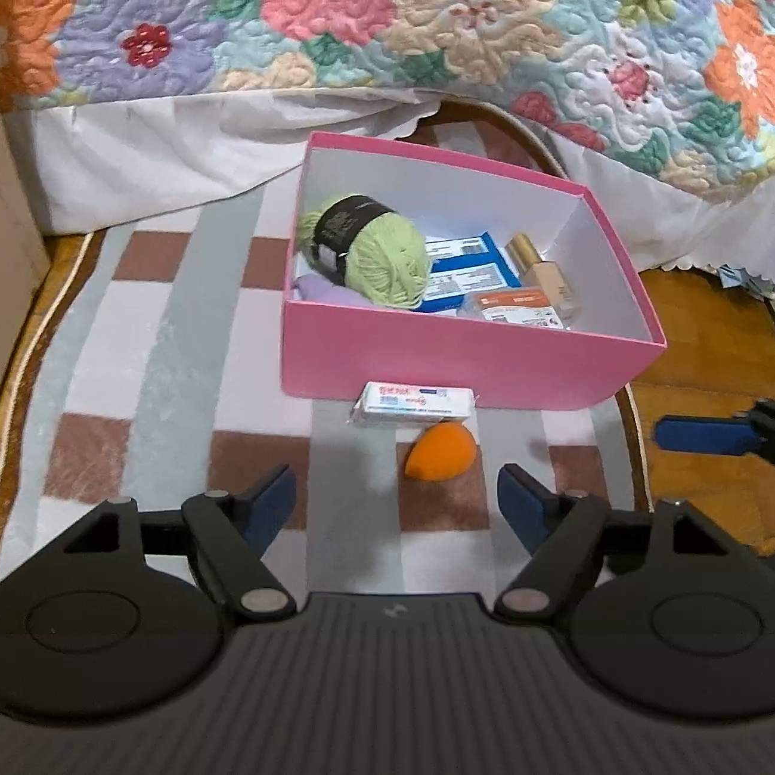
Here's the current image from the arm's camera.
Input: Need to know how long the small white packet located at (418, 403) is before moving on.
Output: 0.082 m.
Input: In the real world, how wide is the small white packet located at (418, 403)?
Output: 0.026 m.
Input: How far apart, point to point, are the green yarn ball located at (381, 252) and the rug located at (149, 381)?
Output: 0.203 m.
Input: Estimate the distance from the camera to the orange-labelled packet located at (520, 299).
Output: 0.389 m.
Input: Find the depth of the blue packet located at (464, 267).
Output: 0.417 m.
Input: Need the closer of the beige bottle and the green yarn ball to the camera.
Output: The green yarn ball.
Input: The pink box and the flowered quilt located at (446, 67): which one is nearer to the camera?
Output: The pink box.
